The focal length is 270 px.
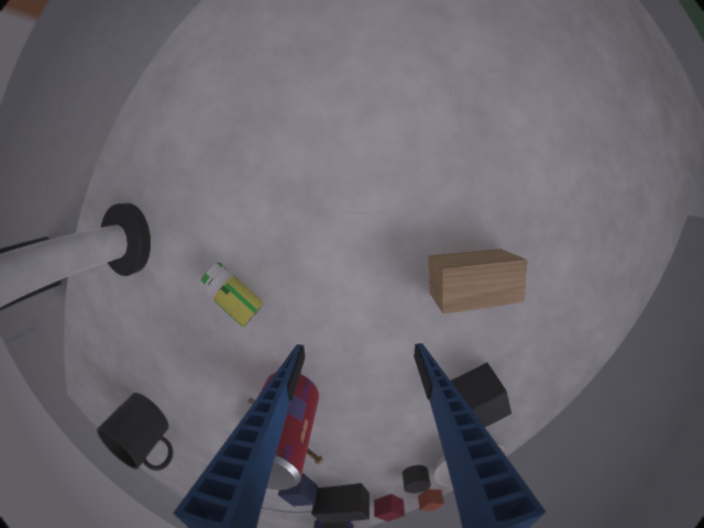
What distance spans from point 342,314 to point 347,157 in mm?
149

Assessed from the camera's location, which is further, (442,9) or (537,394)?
(537,394)

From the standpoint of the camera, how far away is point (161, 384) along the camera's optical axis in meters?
0.309

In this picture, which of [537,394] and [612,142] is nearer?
[612,142]

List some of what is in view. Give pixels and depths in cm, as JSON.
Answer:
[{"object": "cap", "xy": [416, 479], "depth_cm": 29.2}, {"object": "block", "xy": [476, 279], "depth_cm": 19.8}, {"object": "cube", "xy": [300, 493], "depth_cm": 29.6}, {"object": "bolt", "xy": [316, 457], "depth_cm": 31.1}, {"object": "battery", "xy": [230, 294], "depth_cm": 23.2}]

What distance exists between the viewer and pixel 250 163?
232 millimetres

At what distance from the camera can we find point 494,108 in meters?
0.207

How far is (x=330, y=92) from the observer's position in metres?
0.213

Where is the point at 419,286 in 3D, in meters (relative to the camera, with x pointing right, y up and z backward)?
(0.065, -0.022, -0.253)

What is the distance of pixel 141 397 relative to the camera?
314 mm

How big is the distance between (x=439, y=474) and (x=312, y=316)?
310 millimetres

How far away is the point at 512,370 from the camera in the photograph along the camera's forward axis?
0.272 m

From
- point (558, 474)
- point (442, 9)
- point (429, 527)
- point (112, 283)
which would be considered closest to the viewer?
point (442, 9)

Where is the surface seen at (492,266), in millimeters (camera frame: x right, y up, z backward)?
(112, -2, -195)

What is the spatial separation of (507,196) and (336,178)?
0.547ft

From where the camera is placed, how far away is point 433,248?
0.243 m

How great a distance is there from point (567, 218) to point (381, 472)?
16.86 inches

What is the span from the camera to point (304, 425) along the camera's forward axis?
21.8 centimetres
